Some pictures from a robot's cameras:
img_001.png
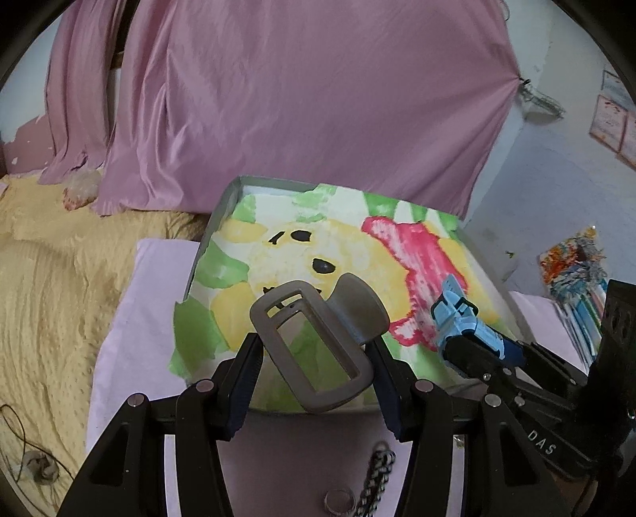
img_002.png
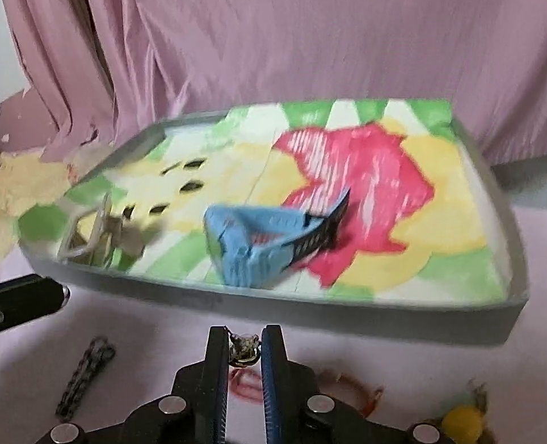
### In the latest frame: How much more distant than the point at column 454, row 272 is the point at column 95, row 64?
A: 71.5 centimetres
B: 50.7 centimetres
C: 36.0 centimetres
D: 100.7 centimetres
D

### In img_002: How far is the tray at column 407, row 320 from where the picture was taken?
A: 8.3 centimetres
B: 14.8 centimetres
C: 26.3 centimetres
B

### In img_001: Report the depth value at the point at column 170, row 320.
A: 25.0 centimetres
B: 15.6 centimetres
B

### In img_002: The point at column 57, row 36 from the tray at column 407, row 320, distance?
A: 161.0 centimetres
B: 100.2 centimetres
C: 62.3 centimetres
A

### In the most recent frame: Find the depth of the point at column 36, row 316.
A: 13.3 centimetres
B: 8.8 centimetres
A

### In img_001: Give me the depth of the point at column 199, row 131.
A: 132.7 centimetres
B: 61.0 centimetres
B

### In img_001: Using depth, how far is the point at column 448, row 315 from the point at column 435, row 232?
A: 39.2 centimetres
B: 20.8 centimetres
B

